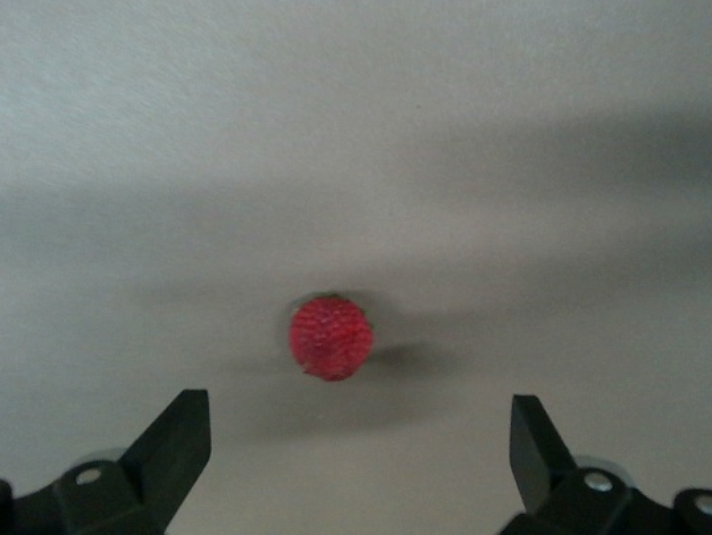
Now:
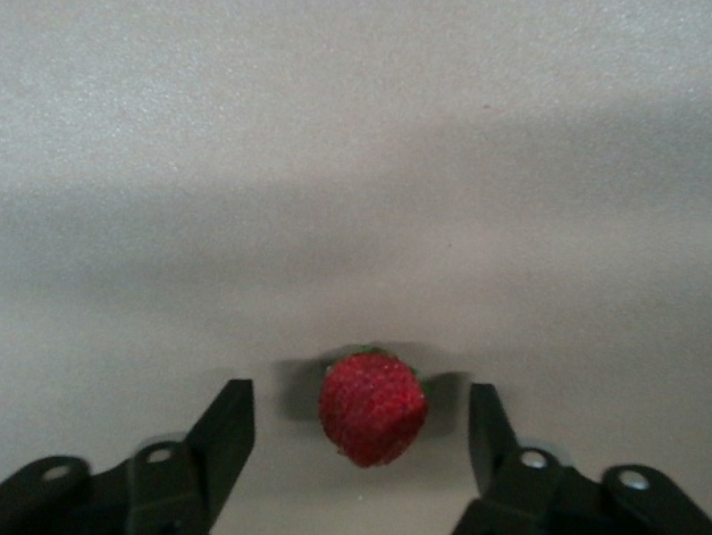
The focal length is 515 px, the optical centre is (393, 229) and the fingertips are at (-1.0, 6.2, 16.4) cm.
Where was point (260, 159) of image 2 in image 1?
[241, 146]
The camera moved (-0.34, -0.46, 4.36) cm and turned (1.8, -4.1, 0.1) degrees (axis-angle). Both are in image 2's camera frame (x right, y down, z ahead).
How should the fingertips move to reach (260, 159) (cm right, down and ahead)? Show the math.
Same point in image 1: (241, 146)
Lens distortion: small
With the camera's turn undone = (241, 146) rotated by (-1.8, 4.1, -0.1) degrees = (281, 164)
Parallax in x = 281 - 260 = 21 px
Pixels from centre = 281 - 393 = -112 px
Depth = (focal length * move right - pixels from centre * move ahead) / parallax = (515 * (-0.34) - (-112) * 4.36) / 21 = (-175.1 - (-488.32)) / 21 = 313.22 / 21 = 14.9 cm
Right of the camera = (x - centre x) * depth / focal length = (260 - 393) * 14.9 / 515 = -3.8 cm
Down from the camera = (y - centre y) * depth / focal length = (159 - 229) * 14.9 / 515 = -2.0 cm
Offset = (right, down, depth) - fingertips = (-3.8, -2.0, 14.9) - (-1.0, 6.2, 16.4) = (-2.8, -8.2, -1.5) cm
Between the fingers? no
